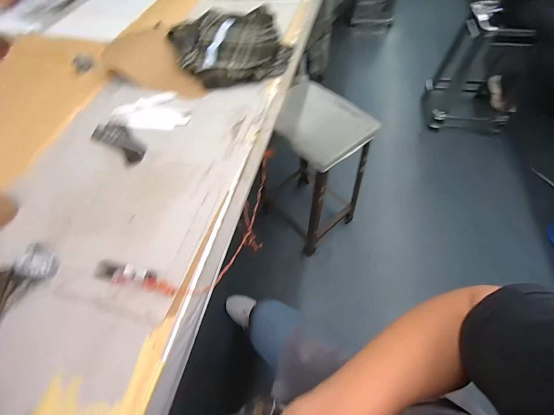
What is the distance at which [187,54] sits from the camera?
0.746m

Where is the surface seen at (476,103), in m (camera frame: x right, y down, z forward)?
(1.035, -0.542, 1.538)

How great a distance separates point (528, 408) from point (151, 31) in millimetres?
950

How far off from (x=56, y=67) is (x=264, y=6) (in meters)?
0.628

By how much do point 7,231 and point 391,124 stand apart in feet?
7.125

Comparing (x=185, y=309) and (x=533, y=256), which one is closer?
(x=185, y=309)

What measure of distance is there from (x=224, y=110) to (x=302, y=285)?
0.780 metres

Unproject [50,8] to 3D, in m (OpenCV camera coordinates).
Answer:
(-0.820, -0.722, 1.037)

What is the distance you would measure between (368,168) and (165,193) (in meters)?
1.579

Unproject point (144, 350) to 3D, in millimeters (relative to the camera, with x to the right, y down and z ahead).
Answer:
(-174, 187, 379)

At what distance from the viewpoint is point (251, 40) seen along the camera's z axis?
0.750m

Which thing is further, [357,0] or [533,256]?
[357,0]

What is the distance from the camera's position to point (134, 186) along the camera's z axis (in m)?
0.545

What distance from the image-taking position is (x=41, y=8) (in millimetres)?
1014

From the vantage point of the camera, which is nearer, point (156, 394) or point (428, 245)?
point (156, 394)

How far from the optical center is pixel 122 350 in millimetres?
381

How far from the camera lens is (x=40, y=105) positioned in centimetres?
76.1

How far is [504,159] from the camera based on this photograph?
1.335 metres

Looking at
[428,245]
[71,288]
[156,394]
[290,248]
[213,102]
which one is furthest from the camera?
[428,245]

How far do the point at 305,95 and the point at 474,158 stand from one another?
0.991 metres

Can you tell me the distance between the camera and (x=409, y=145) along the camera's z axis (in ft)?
5.503

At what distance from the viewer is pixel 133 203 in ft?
1.723

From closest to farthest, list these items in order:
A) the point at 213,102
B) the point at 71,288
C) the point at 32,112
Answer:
the point at 71,288 → the point at 213,102 → the point at 32,112
